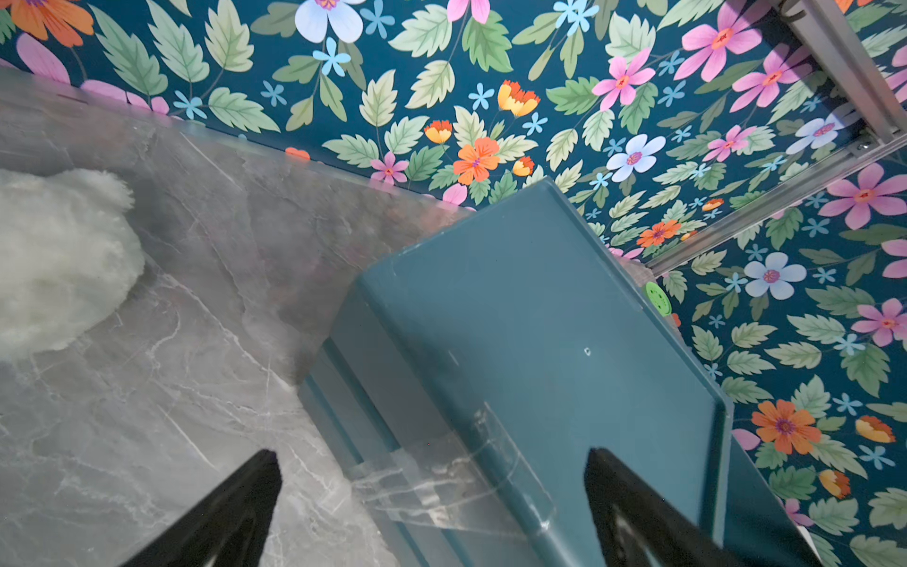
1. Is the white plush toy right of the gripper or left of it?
left
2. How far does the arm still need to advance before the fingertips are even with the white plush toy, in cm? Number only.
11.9
